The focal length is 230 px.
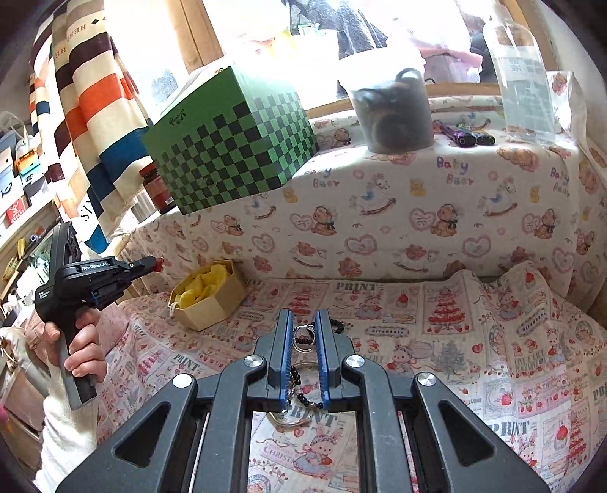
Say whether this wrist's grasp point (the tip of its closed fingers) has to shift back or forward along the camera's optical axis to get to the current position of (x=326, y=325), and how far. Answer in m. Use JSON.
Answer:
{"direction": "back", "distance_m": 0.026}

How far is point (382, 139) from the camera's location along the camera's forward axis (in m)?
0.198

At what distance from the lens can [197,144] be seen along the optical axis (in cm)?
21.1

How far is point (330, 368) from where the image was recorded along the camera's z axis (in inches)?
2.94

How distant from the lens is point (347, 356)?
8.1 centimetres

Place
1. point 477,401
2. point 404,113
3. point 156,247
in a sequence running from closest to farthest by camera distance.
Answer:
point 477,401, point 404,113, point 156,247

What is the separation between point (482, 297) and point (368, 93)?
0.728 ft

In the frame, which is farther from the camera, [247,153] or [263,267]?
[263,267]

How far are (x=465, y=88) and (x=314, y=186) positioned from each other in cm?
27.4

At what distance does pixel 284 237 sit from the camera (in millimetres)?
293

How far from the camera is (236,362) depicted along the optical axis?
76 millimetres

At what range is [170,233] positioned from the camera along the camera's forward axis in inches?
15.06

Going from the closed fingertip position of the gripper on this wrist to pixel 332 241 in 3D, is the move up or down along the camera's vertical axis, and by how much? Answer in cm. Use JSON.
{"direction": "up", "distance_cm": 5.3}

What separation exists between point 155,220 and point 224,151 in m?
0.274

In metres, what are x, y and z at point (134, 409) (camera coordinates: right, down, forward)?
(-0.222, 0.201, 0.194)

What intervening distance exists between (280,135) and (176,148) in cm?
12.5

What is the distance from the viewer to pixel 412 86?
0.152 m

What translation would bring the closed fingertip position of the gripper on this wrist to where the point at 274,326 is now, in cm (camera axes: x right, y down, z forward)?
(-3.6, 4.6, 13.5)

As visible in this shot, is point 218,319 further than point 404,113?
Yes

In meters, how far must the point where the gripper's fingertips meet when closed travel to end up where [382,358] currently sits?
0.106

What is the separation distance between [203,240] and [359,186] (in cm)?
26.4

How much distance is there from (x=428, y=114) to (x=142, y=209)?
23.06 inches

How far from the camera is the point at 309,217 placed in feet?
0.837

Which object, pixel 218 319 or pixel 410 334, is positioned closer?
pixel 410 334

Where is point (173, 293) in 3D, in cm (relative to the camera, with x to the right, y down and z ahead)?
(-21.3, 6.1, 33.6)

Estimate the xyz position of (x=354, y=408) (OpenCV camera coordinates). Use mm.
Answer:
(17, 52, 65)

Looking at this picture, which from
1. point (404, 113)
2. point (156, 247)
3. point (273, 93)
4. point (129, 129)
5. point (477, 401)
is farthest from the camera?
point (156, 247)
